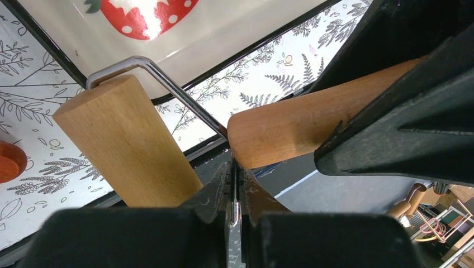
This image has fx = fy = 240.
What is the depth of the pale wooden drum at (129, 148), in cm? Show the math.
Actual size ≈ 3.7 cm
Edge pixels: (96, 169), (166, 126)
Size in pixels = sqrt((166 - 96)^2 + (169 - 126)^2) = 82 px
Distance from the camera = focal length * actual size / size in pixels = 240 * 3.7 / 82 = 10.8 cm
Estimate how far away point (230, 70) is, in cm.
20.2
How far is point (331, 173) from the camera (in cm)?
10.1
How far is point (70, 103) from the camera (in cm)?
10.1
